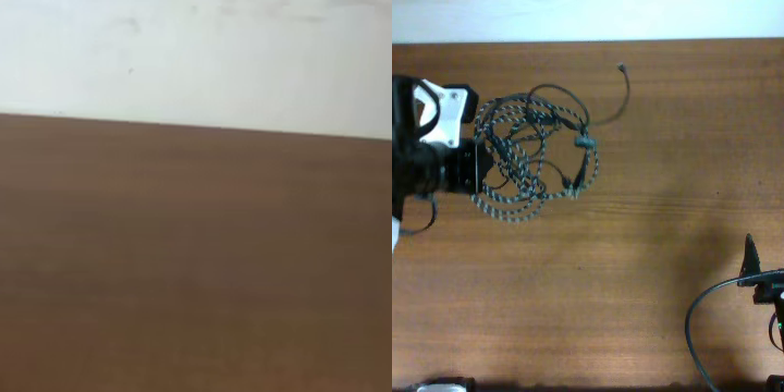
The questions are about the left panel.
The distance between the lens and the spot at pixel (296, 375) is three hundred thirty-six millimetres.
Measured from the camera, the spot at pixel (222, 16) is five hundred seventy-five millimetres away.
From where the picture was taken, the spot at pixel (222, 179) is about five hundred twenty-nine millimetres away.
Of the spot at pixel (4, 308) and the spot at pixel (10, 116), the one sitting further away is the spot at pixel (10, 116).
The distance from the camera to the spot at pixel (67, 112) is six hundred thirty-one millimetres.
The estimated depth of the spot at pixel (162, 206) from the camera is four hundred eighty-six millimetres.
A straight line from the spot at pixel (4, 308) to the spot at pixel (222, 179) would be two hundred twenty-one millimetres long.
